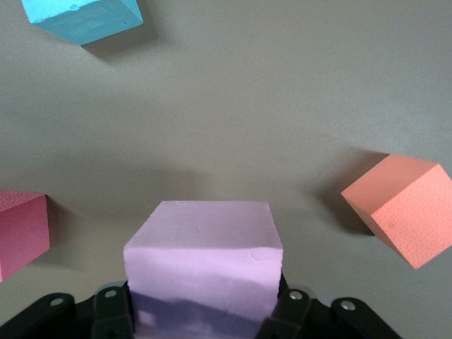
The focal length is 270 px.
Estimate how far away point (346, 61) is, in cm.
23.7
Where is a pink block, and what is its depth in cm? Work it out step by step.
Pixel: (203, 259)
Opposite edges: (126, 269), (280, 269)
Apparent size = 280 − 126 = 154 px
Actual size ≈ 6.1 cm
Distance = focal length × actual size / apparent size = 270 × 6.1 / 154 = 10.7 cm
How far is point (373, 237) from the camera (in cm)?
26.9
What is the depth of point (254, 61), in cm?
23.8
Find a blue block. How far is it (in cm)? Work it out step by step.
Pixel: (82, 21)
Opposite edges: (31, 22), (142, 22)
Apparent size = 142 − 31 = 111 px
Actual size ≈ 8.0 cm
Distance = focal length × actual size / apparent size = 270 × 8.0 / 111 = 19.5 cm
